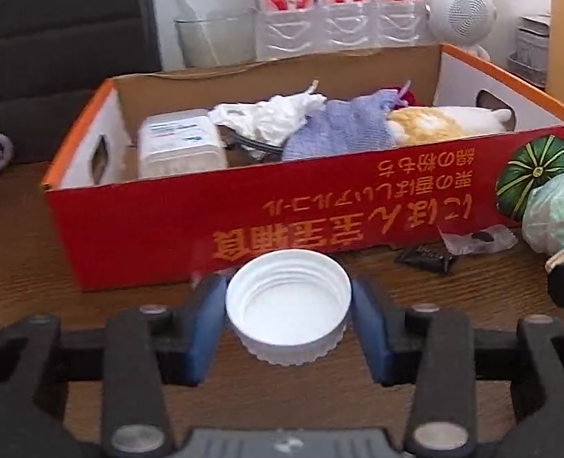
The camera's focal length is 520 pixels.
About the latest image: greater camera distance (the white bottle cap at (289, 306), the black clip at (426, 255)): The black clip.
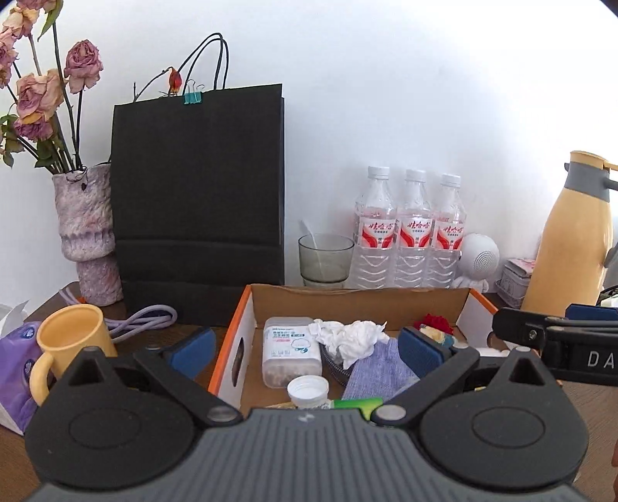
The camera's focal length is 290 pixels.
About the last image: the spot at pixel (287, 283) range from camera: 20.2 inches.
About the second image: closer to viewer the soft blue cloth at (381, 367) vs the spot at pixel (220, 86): The soft blue cloth at (381, 367).
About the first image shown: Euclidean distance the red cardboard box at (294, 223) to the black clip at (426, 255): 3.1 inches.
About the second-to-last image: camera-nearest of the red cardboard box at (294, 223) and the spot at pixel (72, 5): The red cardboard box at (294, 223).
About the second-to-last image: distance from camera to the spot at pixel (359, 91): 19.1 inches.
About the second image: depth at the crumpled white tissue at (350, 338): 11.9 inches.
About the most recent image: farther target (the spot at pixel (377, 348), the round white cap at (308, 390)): The spot at pixel (377, 348).
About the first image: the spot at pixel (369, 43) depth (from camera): 21.1 inches.
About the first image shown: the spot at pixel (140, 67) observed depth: 17.9 inches.
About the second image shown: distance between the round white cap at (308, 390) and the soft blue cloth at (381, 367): 3.3 inches.
